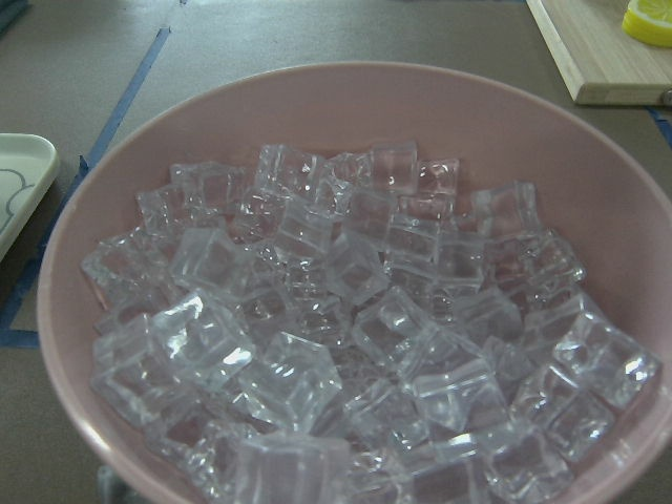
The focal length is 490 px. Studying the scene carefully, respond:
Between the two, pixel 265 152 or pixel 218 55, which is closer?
pixel 265 152

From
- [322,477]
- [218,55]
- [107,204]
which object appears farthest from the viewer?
[218,55]

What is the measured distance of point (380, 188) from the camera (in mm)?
233

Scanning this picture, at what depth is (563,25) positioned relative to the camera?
41.1 cm

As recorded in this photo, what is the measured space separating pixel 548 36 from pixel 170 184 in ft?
1.191

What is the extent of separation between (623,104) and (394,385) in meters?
0.321

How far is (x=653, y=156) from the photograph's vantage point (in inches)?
12.85

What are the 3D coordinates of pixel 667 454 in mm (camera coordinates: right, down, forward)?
(140, 85, 206)

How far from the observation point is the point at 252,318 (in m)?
0.183

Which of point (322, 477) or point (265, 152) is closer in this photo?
point (322, 477)

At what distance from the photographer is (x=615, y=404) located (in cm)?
14.3

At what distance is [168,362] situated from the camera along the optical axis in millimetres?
149

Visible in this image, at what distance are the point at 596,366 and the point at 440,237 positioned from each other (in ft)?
0.279

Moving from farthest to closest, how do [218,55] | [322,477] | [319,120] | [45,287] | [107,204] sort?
[218,55] → [319,120] → [107,204] → [45,287] → [322,477]

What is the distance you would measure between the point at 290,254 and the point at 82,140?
0.231 metres

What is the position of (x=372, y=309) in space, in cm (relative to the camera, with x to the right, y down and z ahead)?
(1.4, 2.1, 18.5)

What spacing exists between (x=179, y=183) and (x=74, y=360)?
0.090 metres

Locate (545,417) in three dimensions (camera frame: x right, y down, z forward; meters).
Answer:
(0.062, 0.048, 0.144)

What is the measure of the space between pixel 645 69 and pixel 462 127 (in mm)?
236

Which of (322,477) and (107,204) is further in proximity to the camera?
(107,204)

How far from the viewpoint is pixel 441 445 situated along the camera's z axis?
0.140 meters

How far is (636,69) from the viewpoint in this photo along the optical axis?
0.365 metres

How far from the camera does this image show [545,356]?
165mm
